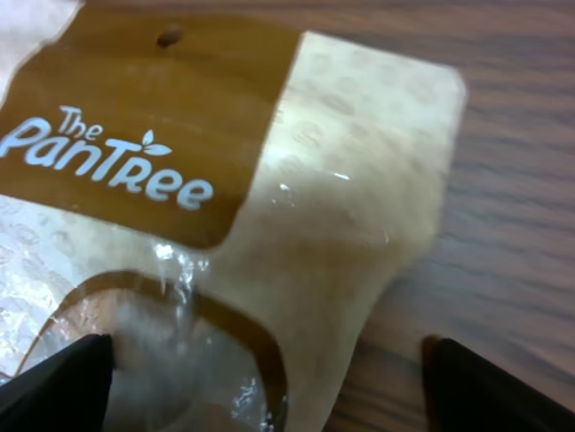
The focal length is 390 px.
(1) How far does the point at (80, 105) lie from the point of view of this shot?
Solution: approx. 11.2 centimeters
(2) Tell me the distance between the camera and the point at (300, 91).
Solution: approx. 11.0 centimeters
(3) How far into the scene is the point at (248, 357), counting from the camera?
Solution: approx. 9.3 centimeters
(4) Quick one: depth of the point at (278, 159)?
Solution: approx. 10.2 centimeters
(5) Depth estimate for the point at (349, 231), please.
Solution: approx. 10.1 centimeters
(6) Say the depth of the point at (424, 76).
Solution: approx. 10.8 centimeters
